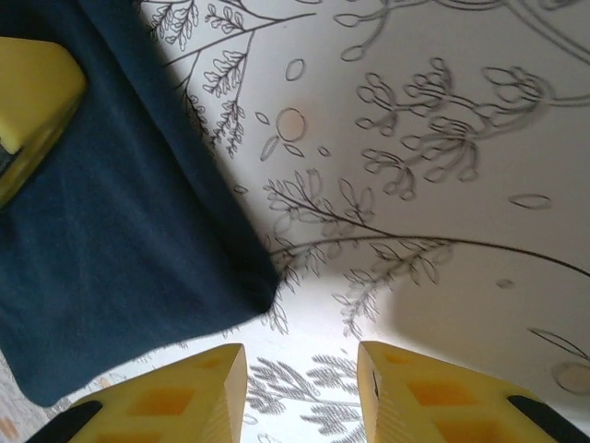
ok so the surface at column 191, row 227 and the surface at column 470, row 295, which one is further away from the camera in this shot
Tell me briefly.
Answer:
The surface at column 191, row 227, by depth.
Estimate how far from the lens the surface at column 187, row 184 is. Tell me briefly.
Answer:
About 12.0 cm.
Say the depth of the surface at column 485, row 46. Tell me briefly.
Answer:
Roughly 6.9 cm.
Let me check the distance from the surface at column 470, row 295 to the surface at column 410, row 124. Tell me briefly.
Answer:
About 4.3 cm.
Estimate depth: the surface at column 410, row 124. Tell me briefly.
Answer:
It's about 8.0 cm away.
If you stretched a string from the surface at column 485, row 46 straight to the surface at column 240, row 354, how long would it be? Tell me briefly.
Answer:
I'd say 8.4 cm.
